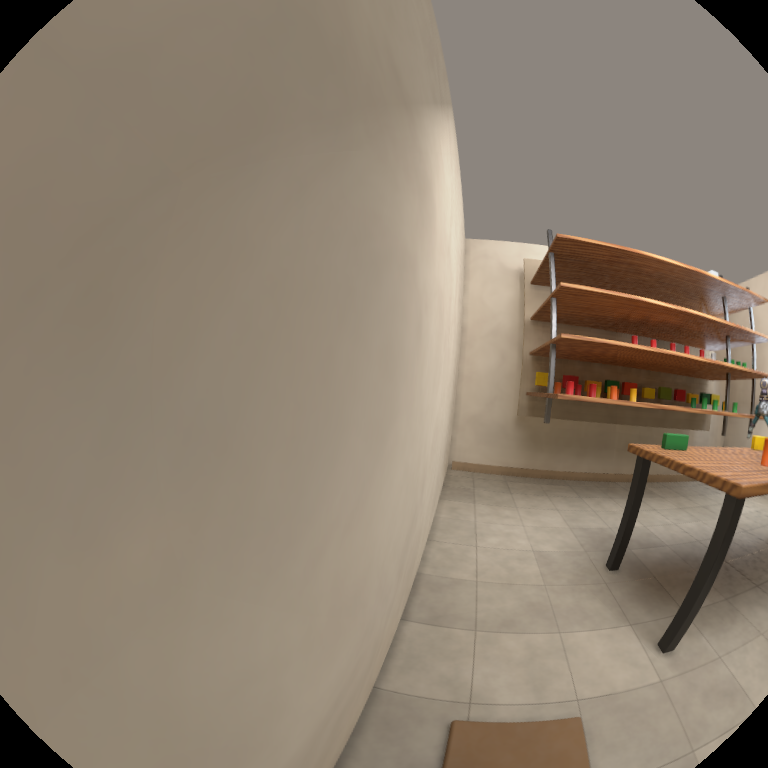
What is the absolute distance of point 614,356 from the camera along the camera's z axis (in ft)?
6.70

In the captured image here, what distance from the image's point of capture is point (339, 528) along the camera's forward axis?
26.0cm

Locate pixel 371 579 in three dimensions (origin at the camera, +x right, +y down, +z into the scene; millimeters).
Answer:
(-20, 309, 400)

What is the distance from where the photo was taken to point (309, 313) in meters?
0.18

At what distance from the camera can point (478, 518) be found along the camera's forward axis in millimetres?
1926

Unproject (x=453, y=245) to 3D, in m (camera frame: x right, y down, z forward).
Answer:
(0.347, -0.692, 1.350)

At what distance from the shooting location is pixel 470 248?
10.613 feet

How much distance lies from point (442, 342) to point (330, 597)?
0.94 meters

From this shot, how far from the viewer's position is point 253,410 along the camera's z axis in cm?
13.7

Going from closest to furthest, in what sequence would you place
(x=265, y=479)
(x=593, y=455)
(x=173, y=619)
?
(x=173, y=619), (x=265, y=479), (x=593, y=455)

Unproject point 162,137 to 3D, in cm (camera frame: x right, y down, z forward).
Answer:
(-7.7, -8.6, 5.7)

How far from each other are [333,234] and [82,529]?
218 millimetres

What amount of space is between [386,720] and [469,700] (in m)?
0.26

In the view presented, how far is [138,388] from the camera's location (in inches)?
2.95

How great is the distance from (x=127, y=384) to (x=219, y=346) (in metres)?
0.05

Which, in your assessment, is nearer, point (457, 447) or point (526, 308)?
point (526, 308)

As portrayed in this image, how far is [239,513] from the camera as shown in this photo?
12.8 cm

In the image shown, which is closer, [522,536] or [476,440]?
[522,536]

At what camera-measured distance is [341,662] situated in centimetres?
28.7

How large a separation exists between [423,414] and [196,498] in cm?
66.5

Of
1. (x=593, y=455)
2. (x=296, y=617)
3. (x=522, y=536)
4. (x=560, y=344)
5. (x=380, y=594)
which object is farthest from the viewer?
(x=593, y=455)

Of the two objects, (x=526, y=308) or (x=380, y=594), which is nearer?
(x=380, y=594)

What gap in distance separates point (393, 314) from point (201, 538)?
0.33 m
